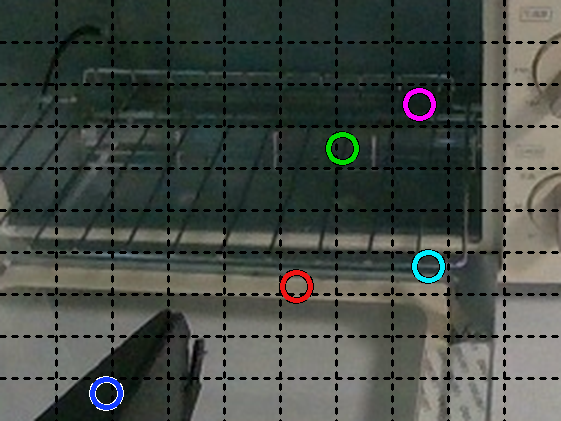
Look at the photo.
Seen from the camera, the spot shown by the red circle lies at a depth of 490 millimetres.
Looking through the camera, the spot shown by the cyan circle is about 445 millimetres away.
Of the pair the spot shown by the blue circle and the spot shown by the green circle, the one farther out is the spot shown by the green circle.
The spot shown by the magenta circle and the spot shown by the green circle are 62 millimetres apart.
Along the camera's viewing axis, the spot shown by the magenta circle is 560 millimetres out.
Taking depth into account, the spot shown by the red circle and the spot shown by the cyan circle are 80 millimetres apart.
